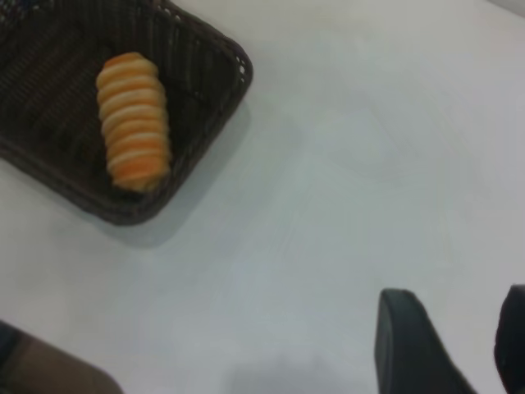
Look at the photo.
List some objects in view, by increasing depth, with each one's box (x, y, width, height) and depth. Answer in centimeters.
1. orange bread roll: [96, 53, 75, 140]; 46.1 cm
2. brown wicker basket: [0, 0, 253, 225]; 54.5 cm

